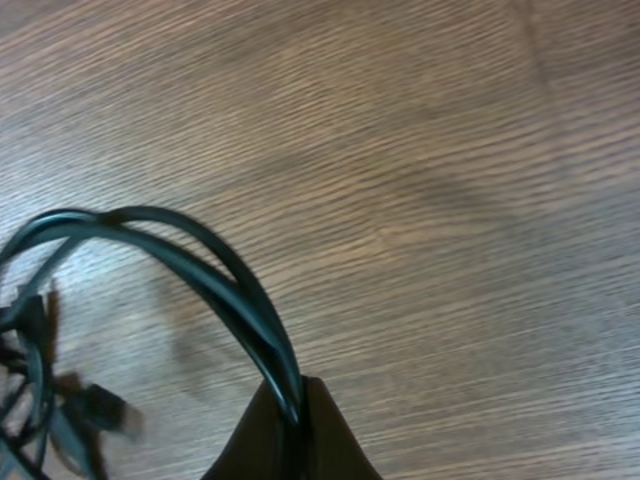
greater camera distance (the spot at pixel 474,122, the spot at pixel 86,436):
The spot at pixel 86,436
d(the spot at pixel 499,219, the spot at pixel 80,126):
0.182 metres
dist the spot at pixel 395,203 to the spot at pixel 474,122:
0.043 metres
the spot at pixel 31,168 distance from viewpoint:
0.190 metres
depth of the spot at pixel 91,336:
0.193 metres
